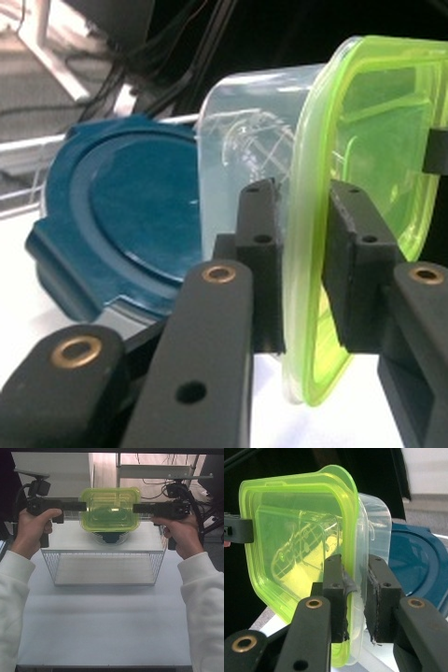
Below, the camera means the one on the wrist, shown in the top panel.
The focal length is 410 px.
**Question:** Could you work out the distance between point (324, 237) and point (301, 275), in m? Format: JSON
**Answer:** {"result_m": 0.011}

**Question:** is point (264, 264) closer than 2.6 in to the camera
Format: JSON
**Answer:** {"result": false}

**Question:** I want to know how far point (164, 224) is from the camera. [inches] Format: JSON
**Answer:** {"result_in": 8.9}

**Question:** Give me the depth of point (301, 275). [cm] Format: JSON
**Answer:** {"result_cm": 10.4}

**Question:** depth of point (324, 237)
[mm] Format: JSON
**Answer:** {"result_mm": 101}

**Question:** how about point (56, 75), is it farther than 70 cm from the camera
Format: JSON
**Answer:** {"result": true}

